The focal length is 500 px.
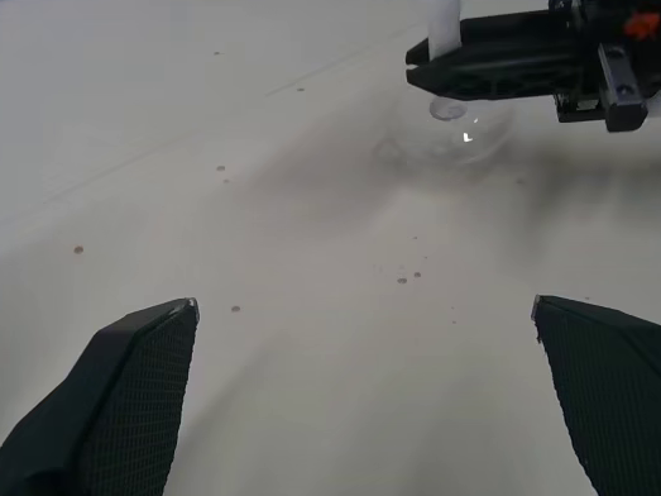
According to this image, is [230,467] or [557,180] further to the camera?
[557,180]

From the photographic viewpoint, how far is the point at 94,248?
0.219 m

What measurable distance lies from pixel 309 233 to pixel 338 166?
6.2cm

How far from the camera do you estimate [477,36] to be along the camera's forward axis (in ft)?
0.723

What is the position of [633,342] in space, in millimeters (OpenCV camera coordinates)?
(45, 14, 73)

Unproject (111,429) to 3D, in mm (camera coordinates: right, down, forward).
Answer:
(-29, 24, 64)

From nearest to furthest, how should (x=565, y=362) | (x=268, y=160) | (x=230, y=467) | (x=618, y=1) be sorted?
1. (x=565, y=362)
2. (x=230, y=467)
3. (x=618, y=1)
4. (x=268, y=160)

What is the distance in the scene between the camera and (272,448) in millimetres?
148

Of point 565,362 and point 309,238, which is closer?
point 565,362

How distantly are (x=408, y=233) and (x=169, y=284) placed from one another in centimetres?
10.9

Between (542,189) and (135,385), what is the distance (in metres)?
0.246

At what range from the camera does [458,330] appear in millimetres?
187

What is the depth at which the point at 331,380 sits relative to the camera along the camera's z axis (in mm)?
169

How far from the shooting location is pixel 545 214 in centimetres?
24.8

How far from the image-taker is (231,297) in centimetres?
19.9

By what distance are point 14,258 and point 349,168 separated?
16.8 centimetres

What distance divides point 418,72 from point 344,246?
8.9 centimetres

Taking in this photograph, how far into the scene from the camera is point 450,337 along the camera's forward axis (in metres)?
0.185

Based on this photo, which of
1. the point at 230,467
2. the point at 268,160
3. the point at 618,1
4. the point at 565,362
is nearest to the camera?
the point at 565,362

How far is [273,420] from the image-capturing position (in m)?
0.156

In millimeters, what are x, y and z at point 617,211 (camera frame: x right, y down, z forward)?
(143, -18, 250)

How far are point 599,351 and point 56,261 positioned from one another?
20.9 cm

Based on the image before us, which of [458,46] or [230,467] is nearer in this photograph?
[230,467]
